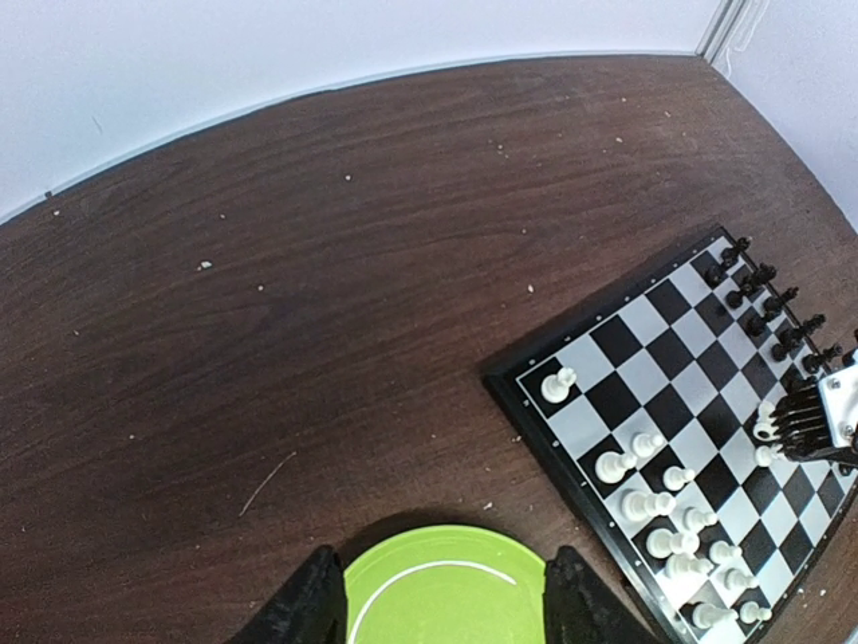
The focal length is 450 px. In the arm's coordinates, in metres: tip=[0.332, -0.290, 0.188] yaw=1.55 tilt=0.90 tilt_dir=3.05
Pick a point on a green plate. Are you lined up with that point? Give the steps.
Green plate: pixel (443, 584)
Where the gripper would land, going straight down: (418, 555)
Gap right in the image: about 0.014 m
Gap up in the image: about -0.018 m
Image right, in the arm's axes = (cos(yaw), sin(yaw)) = (cos(1.55), sin(1.55)) = (0.021, 1.000)
Image up, in the arm's axes = (-sin(yaw), cos(yaw)) = (-1.000, 0.021)
Move = gap right * image right + gap up * image up = 0.014 * (0.021, 1.000) + (-0.018) * (-1.000, 0.021) = (0.018, 0.014) m
Target = tip + move = (0.332, -0.290) + (0.018, 0.014) = (0.350, -0.276) m
Distance to move = sqrt(0.018^2 + 0.014^2) = 0.023 m
Lined up (within 0.02 m)? 0.023 >= 0.02, so no
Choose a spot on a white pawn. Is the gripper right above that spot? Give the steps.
White pawn: pixel (611, 466)
Where the gripper would land, going straight down: (418, 555)
Gap right in the image: about 0.115 m
Gap up in the image: about 0.049 m
Image right, in the arm's axes = (cos(yaw), sin(yaw)) = (cos(1.55), sin(1.55)) = (0.021, 1.000)
Image up, in the arm's axes = (-sin(yaw), cos(yaw)) = (-1.000, 0.021)
Move = gap right * image right + gap up * image up = 0.115 * (0.021, 1.000) + 0.049 * (-1.000, 0.021) = (-0.047, 0.116) m
Target = tip + move = (0.332, -0.290) + (-0.047, 0.116) = (0.285, -0.174) m
Distance to move = sqrt((-0.047)^2 + 0.116^2) = 0.125 m
Lined up (within 0.02 m)? 0.125 >= 0.02, so no
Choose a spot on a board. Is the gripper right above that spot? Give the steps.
Board: pixel (665, 361)
Where the gripper would land, going straight down: (418, 555)
Gap right in the image: about 0.173 m
Gap up in the image: about 0.124 m
Image right, in the arm's axes = (cos(yaw), sin(yaw)) = (cos(1.55), sin(1.55)) = (0.021, 1.000)
Image up, in the arm's axes = (-sin(yaw), cos(yaw)) = (-1.000, 0.021)
Move = gap right * image right + gap up * image up = 0.173 * (0.021, 1.000) + 0.124 * (-1.000, 0.021) = (-0.120, 0.176) m
Target = tip + move = (0.332, -0.290) + (-0.120, 0.176) = (0.212, -0.114) m
Distance to move = sqrt((-0.120)^2 + 0.176^2) = 0.213 m
Lined up (within 0.02 m)? 0.213 >= 0.02, so no
